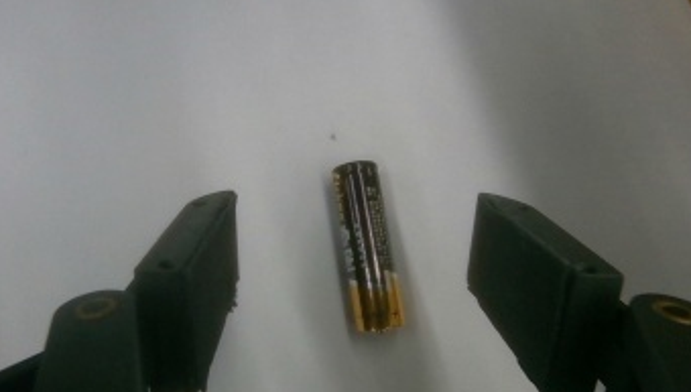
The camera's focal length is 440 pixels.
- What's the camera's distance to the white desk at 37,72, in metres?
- Around 0.139 metres
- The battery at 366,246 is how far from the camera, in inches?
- Around 4.9 inches
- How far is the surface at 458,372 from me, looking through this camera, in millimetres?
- Around 133 millimetres
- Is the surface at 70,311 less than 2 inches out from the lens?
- No
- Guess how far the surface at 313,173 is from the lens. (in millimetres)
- Around 141 millimetres
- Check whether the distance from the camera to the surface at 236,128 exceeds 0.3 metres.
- No
